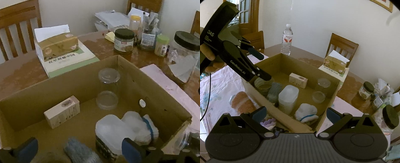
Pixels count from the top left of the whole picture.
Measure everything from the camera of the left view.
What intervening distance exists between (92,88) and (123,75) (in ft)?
0.264

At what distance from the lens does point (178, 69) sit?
451 mm

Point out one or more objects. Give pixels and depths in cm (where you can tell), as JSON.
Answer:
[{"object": "small pink carton", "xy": [61, 111], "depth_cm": 31.6}, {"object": "open cardboard box", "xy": [153, 84], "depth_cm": 29.7}, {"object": "grey sock", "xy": [83, 155], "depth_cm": 22.5}, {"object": "clear jar", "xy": [107, 89]}, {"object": "tissue box", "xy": [57, 45], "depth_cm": 48.9}, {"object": "white plastic tub", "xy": [112, 133], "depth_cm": 23.5}]

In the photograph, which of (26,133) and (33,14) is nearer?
(26,133)

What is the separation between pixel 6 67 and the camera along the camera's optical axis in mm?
518

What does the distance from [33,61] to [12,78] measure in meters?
0.108

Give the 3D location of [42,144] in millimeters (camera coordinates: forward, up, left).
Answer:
(295, -131, 120)

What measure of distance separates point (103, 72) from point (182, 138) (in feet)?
0.724

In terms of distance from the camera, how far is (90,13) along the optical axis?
134.5cm

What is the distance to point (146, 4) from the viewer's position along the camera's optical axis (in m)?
1.266

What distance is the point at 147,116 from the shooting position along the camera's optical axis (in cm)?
31.8

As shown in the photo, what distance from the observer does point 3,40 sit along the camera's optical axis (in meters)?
1.016

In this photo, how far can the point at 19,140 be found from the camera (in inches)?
11.58

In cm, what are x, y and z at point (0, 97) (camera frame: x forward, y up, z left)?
(39.9, -4.2, 29.4)

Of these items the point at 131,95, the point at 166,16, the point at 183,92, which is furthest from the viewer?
the point at 166,16

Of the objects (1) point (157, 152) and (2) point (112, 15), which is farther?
(2) point (112, 15)

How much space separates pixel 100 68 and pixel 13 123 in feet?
0.753

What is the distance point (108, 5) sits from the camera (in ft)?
4.542
